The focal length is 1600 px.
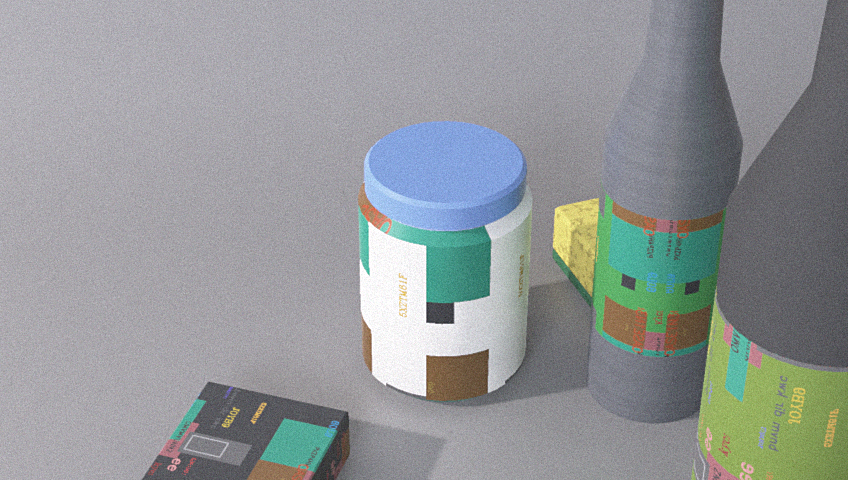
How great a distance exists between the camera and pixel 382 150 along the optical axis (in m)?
0.733

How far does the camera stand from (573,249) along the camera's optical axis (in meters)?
0.829

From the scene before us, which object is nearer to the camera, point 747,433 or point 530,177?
point 747,433

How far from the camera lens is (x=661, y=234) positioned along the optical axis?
2.265ft

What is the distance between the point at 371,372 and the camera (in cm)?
77.2

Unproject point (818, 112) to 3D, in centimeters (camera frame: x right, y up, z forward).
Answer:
(12.9, 4.2, 52.5)

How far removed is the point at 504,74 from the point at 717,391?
1.545 ft

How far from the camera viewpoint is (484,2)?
43.80 inches

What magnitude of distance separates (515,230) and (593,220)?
0.123 m

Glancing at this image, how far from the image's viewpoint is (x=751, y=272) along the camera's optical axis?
0.548 meters

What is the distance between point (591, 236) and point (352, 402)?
0.154 meters

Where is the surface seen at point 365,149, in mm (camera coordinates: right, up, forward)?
(-35, 54, 952)

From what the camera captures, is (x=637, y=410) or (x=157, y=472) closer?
(x=157, y=472)

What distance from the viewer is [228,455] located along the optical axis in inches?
27.30

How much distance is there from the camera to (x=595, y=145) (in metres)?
0.956

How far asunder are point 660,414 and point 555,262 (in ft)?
0.446

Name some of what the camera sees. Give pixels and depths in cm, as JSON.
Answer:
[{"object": "jar", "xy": [444, 260], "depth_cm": 70.9}]

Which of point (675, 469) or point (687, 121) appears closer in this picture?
point (687, 121)
